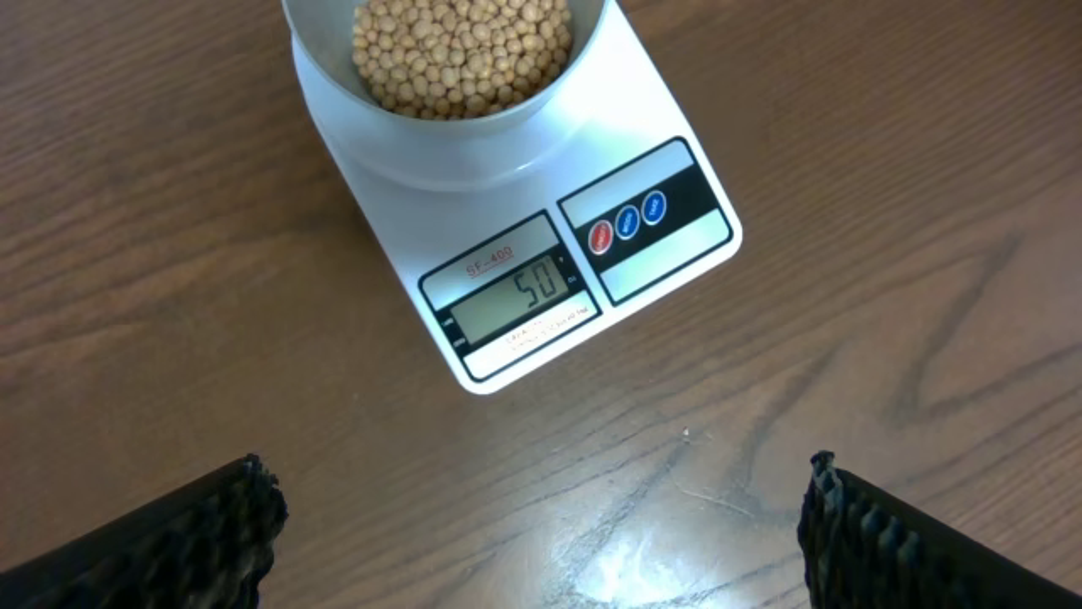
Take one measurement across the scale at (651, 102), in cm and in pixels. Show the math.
True span ≈ 15.1 cm
Edge pixels: (361, 211), (647, 53)
Span in pixels = √((647 - 361)² + (211 - 53)²) = 327 px
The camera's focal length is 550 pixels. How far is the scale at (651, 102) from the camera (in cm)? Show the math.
Distance from the camera = focal length × true span / span in pixels = 550 × 15.1 / 327 = 25.4 cm
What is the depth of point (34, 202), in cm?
26.6
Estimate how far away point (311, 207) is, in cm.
26.9
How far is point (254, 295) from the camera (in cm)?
26.5
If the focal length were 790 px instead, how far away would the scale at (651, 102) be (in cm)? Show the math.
Distance from the camera = focal length × true span / span in pixels = 790 × 15.1 / 327 = 36.5 cm
